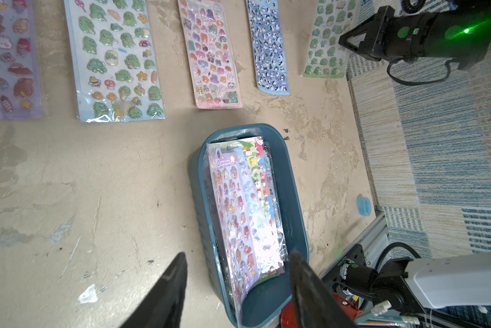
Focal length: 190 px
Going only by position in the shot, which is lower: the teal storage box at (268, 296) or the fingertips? The teal storage box at (268, 296) is lower in the shot.
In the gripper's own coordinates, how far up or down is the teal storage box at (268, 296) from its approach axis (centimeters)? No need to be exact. You'd move 22 cm down.
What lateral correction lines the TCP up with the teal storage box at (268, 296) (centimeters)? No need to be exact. Close to 4 cm right.
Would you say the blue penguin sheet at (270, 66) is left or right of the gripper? Right, judging by the image.
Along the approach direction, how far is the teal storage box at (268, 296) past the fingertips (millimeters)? Roughly 100 mm.
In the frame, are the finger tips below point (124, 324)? No.
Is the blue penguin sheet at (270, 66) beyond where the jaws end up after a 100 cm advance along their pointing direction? no
